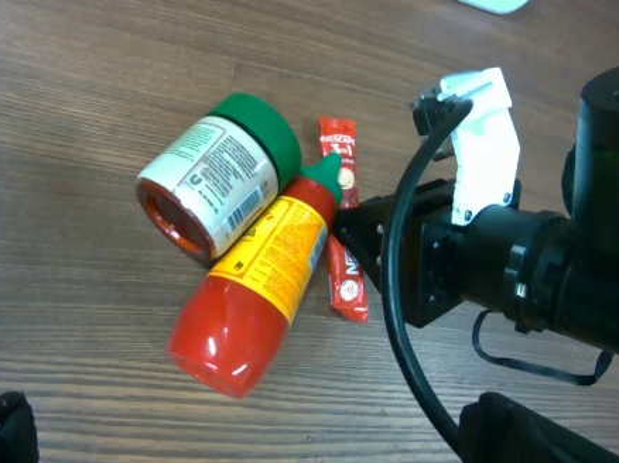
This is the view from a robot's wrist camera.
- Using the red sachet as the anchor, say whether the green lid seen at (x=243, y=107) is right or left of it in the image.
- Left
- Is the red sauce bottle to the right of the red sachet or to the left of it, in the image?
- Left
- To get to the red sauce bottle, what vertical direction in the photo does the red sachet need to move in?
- Down
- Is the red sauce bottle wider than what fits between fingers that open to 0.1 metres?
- No
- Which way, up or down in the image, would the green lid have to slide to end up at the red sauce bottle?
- Down
